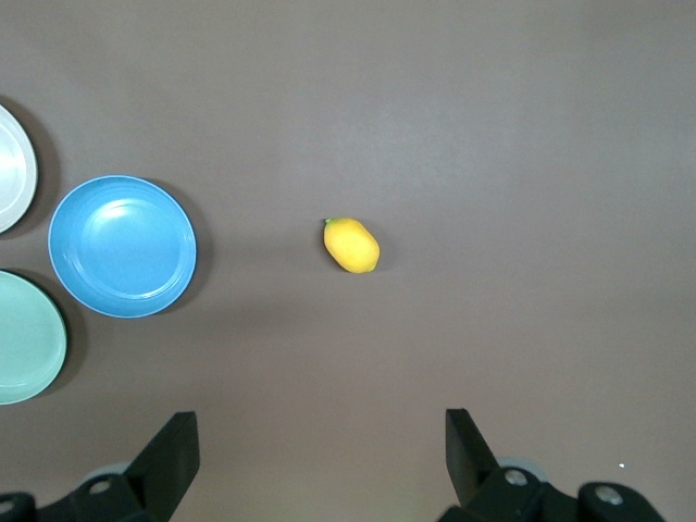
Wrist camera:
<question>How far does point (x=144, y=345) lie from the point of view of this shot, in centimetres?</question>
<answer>63.2 cm</answer>
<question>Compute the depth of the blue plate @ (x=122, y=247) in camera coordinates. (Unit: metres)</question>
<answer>0.597 m</answer>
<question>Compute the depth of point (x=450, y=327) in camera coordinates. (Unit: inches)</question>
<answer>25.6 in</answer>
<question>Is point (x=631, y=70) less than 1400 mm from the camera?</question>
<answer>yep</answer>
